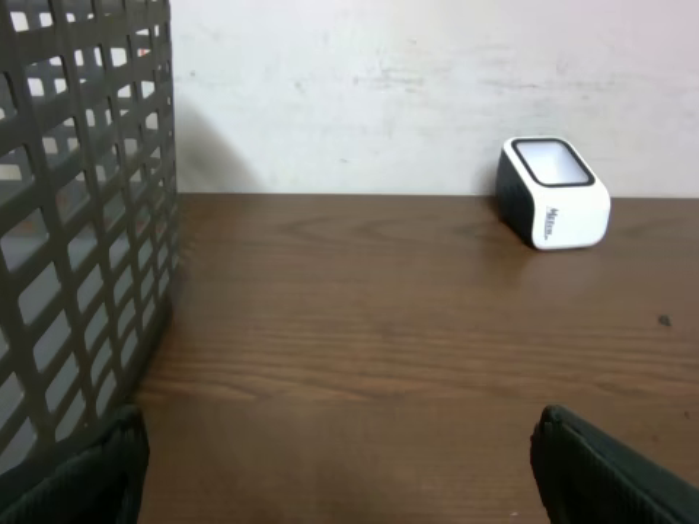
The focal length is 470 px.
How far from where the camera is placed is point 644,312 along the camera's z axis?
419mm

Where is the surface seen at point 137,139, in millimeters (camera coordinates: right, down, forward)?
(-120, -70, 264)

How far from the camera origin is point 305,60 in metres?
0.54

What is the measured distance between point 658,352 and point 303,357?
0.909ft

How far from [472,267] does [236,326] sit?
23.8 centimetres

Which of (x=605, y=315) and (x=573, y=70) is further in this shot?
(x=573, y=70)

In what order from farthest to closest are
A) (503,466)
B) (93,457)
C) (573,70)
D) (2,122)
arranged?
(573,70) > (503,466) > (2,122) > (93,457)

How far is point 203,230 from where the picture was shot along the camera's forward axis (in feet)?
1.71

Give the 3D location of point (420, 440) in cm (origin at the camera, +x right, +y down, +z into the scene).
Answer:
(4.4, 11.1, 29.5)

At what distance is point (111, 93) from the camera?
0.22 metres

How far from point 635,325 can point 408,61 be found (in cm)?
36.2

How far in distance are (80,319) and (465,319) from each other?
0.29 m

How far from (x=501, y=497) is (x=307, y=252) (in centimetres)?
29.6

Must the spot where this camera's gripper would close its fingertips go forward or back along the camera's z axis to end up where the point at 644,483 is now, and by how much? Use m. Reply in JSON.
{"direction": "back", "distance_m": 0.030}

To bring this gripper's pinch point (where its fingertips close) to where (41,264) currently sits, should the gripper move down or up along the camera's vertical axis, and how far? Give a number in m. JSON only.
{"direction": "up", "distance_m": 0.033}

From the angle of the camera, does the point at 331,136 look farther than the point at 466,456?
Yes

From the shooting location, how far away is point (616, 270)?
47.9 cm

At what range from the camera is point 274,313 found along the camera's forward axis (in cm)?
39.9

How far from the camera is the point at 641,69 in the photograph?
0.56 meters

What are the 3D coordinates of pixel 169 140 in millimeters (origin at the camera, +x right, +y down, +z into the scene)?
(-127, -86, 330)

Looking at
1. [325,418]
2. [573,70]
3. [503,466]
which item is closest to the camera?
[503,466]

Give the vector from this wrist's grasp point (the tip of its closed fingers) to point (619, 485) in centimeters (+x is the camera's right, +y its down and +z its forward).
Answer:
(4.3, -0.1, -2.6)

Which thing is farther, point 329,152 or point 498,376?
point 329,152

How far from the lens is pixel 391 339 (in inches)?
14.81

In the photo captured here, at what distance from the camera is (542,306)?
423 millimetres

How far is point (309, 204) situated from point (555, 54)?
336 millimetres

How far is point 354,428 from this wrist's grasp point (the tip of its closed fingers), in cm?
21.8
